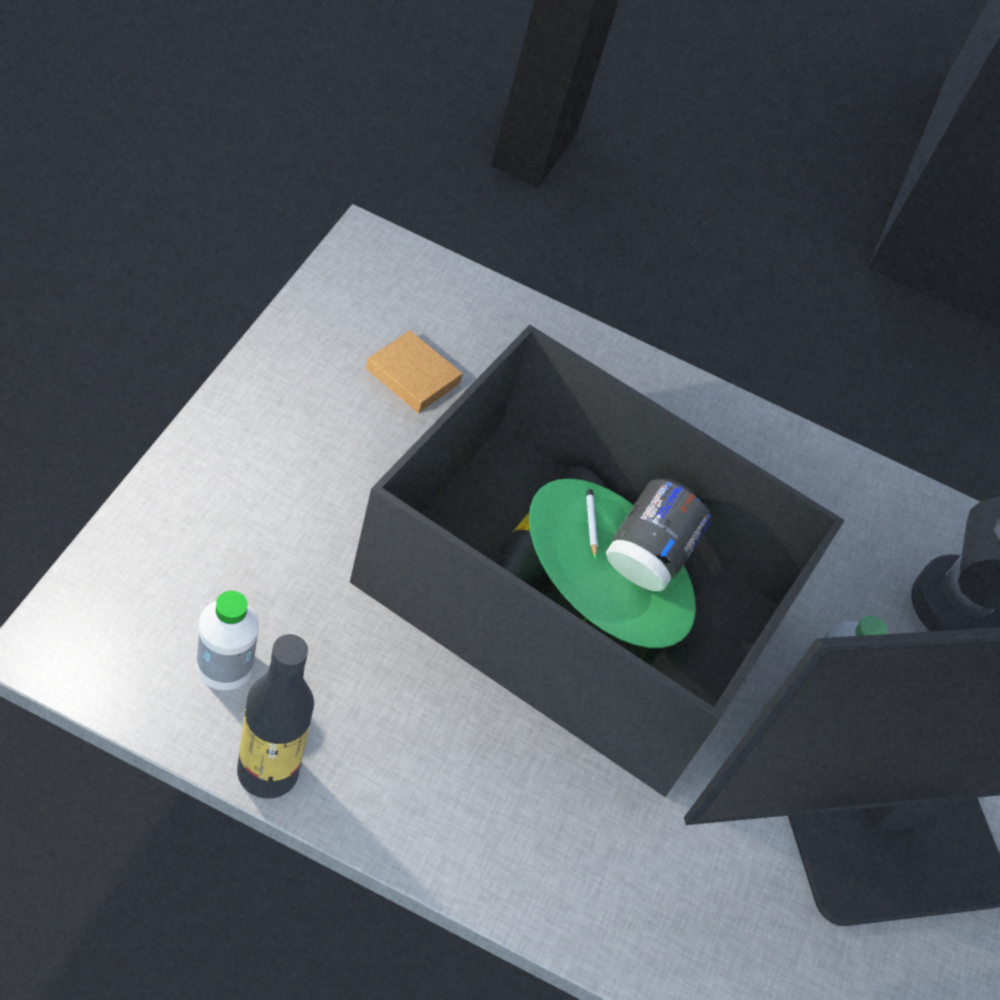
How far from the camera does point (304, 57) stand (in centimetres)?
323.2

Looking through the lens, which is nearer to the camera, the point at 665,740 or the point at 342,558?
the point at 665,740

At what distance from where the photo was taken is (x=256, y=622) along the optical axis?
138.9 cm

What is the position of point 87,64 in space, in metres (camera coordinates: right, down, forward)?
(-0.878, -0.927, 3.066)

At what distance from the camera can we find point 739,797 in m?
1.307

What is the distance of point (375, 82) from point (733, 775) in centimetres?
234.7

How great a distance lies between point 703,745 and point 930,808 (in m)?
0.235

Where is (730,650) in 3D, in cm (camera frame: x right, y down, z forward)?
(25.4, 16.6, 158.8)

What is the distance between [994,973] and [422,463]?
30.14 inches

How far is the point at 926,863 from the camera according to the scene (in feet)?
4.831

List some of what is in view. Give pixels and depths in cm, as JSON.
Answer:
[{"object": "box", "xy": [413, 371], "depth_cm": 171.0}]

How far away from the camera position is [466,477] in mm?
1654

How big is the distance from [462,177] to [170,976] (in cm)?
179.1

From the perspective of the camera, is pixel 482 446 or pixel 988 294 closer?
pixel 482 446

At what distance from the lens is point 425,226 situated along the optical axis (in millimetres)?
2988

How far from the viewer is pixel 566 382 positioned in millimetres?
1600

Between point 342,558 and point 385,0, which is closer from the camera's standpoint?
point 342,558

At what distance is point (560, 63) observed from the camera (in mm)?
2887
